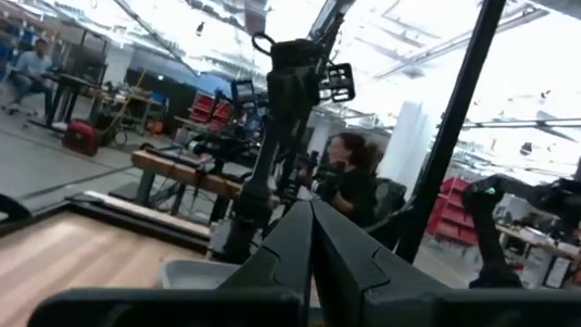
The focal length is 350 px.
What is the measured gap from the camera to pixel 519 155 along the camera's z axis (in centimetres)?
514.3

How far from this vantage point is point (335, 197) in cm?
210.1

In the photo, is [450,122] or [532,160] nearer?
[450,122]

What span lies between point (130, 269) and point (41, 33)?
235.41 inches

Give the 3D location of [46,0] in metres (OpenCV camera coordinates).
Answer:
(-3.629, -2.419, 5.031)

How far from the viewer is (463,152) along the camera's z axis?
5288mm

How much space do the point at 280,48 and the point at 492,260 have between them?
0.707m

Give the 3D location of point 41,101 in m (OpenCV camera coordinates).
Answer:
(-3.798, -0.945, 5.208)

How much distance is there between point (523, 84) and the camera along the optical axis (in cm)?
448.4

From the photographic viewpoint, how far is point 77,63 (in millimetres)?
5092

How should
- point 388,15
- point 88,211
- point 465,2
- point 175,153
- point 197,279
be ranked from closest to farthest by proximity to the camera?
point 197,279, point 88,211, point 175,153, point 465,2, point 388,15

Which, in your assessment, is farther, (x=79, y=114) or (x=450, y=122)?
(x=79, y=114)

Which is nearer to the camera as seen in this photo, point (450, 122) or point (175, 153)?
point (450, 122)

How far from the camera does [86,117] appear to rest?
522.8cm

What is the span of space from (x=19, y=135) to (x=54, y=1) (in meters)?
2.075

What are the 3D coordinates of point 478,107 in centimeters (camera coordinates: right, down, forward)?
(272.8, -82.3, 514.2)

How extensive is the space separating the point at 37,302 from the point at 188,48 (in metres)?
5.356

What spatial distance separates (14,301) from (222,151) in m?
1.549

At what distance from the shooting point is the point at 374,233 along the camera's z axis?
2.618ft

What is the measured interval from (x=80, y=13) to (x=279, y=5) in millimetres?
3095

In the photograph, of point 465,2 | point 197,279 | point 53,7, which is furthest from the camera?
point 53,7

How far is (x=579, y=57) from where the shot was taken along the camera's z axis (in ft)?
11.642

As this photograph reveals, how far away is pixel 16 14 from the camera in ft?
16.190
